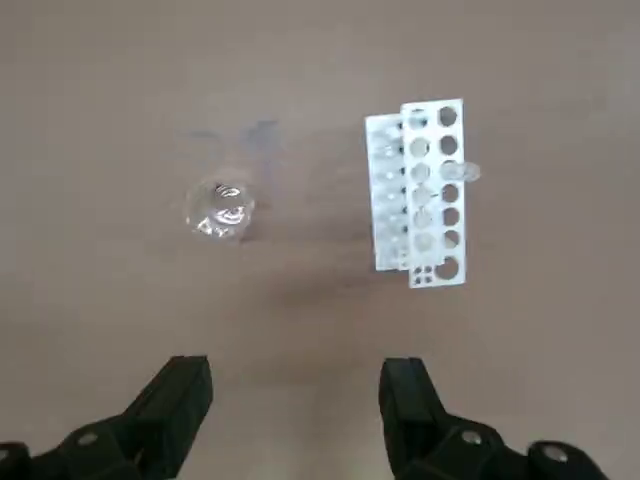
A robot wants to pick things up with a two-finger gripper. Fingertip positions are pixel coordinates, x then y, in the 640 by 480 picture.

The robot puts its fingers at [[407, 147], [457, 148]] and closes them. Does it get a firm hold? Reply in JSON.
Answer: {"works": false, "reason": "misses"}

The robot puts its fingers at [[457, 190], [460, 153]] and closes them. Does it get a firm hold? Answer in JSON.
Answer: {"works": true}

